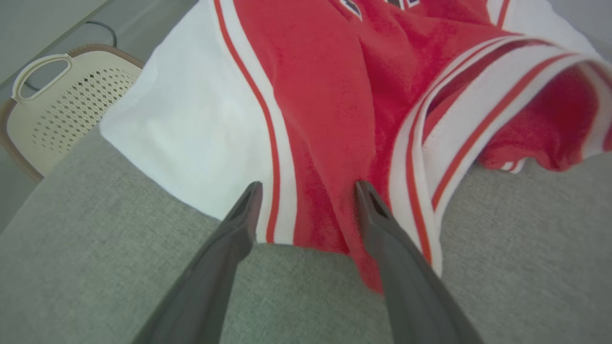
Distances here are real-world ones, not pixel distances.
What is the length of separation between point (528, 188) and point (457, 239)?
0.176 feet

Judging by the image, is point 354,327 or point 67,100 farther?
point 67,100

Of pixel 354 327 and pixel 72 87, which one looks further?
pixel 72 87

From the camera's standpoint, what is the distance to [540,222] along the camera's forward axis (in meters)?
0.112

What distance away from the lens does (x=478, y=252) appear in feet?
0.346

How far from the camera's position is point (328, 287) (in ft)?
0.330

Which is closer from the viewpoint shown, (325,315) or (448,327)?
(448,327)

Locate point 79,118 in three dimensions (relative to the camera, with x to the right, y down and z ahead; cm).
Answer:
(-45.3, -9.4, 45.5)

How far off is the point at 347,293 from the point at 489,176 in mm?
95

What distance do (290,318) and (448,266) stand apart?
7.3cm

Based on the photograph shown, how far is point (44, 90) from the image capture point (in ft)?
1.286

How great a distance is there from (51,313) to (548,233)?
0.241 meters

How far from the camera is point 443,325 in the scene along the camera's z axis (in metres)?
0.052

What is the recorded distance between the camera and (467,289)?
0.327 feet

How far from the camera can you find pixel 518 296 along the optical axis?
9.9cm

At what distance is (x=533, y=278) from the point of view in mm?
102

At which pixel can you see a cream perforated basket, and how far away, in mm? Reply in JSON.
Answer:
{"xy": [62, 109], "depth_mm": 428}

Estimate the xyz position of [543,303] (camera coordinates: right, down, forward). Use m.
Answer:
(0.108, 0.063, 0.098)
